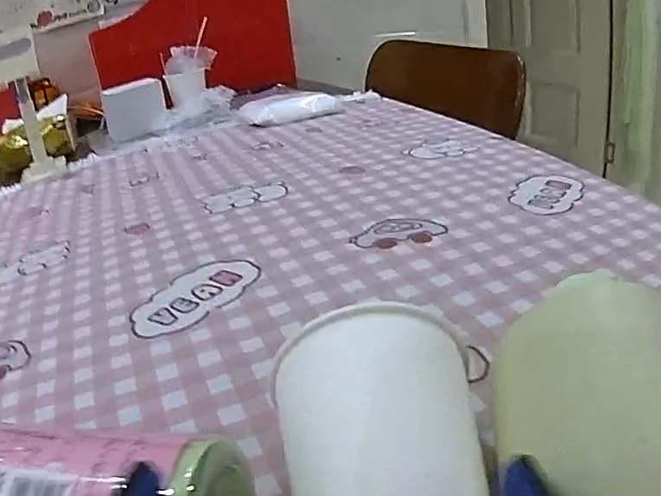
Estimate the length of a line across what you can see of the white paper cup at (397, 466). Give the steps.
Actual size ≈ 5.5 cm
Endpoints: (291, 483), (481, 453)
Size in the image = sqrt((481 - 291)^2 + (483 - 453)^2) = 192 px
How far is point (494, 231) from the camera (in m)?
0.367
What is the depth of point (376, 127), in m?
0.638
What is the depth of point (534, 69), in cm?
201.0
